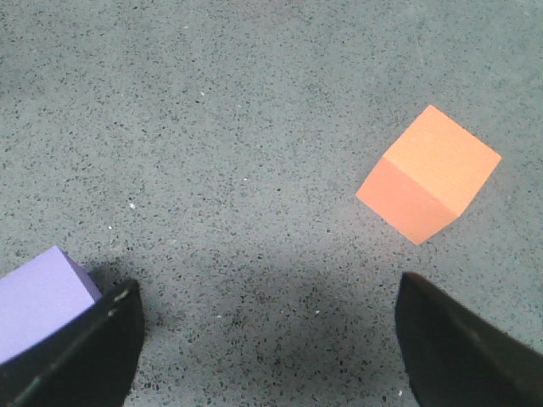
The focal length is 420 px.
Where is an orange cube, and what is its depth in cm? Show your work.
Position in the image: (427, 178)
Edges: (392, 224), (463, 129)
Size in pixels = sqrt((463 - 392)^2 + (224 - 129)^2) = 119 px
Physical size: about 8.2 cm
Depth = focal length * physical size / size in pixels = 420 * 8.2 / 119 = 28.9 cm
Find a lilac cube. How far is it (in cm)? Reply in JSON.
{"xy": [49, 290], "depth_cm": 21.2}
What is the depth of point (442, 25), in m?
0.42
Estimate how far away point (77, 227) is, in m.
0.29
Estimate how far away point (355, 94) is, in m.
0.37
